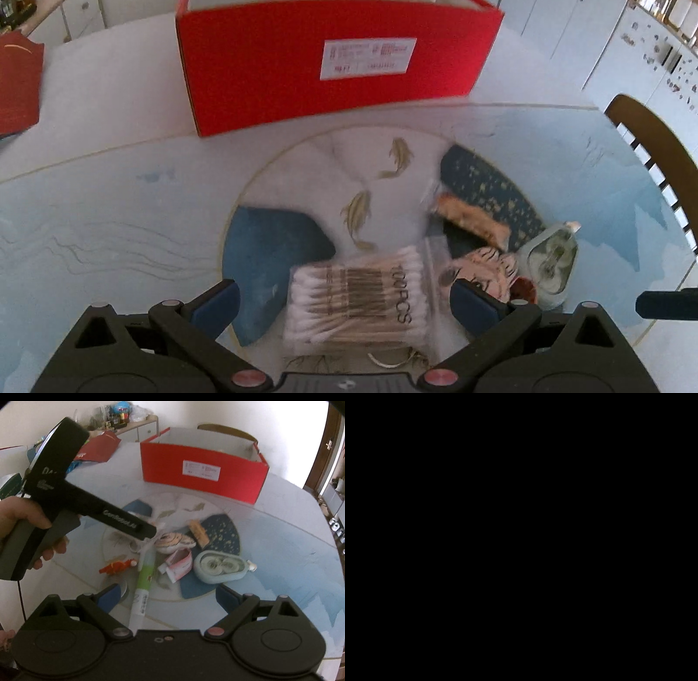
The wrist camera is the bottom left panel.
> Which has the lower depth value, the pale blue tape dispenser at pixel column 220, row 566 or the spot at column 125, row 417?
the pale blue tape dispenser at pixel column 220, row 566
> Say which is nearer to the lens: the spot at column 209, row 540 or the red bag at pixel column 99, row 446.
the spot at column 209, row 540
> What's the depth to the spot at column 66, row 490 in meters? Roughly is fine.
approximately 0.11 meters
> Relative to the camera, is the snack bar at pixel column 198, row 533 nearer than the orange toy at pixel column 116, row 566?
no
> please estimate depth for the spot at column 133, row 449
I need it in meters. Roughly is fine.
approximately 0.54 meters
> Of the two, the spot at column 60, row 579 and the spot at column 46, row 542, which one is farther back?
the spot at column 60, row 579
